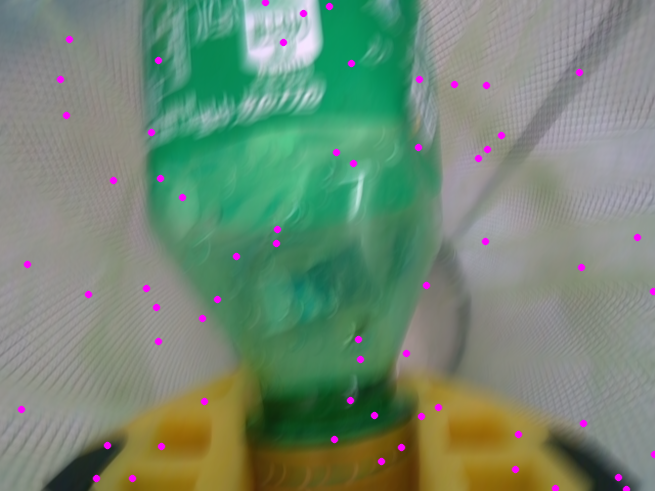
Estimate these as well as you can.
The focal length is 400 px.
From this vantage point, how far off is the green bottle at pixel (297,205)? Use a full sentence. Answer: The camera sees the green bottle at pixel (297,205) at a depth of 0.064 m.
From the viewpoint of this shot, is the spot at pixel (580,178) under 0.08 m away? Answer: No.
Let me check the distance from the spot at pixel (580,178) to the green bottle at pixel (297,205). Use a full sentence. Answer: In the real scene, the spot at pixel (580,178) and the green bottle at pixel (297,205) are separated by 0.163 m, point to point.
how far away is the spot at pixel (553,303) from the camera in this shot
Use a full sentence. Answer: In camera coordinates, the spot at pixel (553,303) has a depth of 0.205 m.
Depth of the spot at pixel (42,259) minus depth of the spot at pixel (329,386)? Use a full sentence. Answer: The depth of the spot at pixel (42,259) exceeds that of the spot at pixel (329,386) by 0.087 m.
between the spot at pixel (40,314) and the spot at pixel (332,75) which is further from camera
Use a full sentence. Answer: In terms of distance to the camera, between the spot at pixel (40,314) and the spot at pixel (332,75) the larger belongs to the spot at pixel (40,314).
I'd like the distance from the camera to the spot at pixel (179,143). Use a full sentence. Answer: Relative to the camera, the spot at pixel (179,143) sits at a depth of 0.069 m.
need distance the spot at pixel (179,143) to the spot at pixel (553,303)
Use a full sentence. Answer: The actual distance between the spot at pixel (179,143) and the spot at pixel (553,303) is close to 0.202 m.
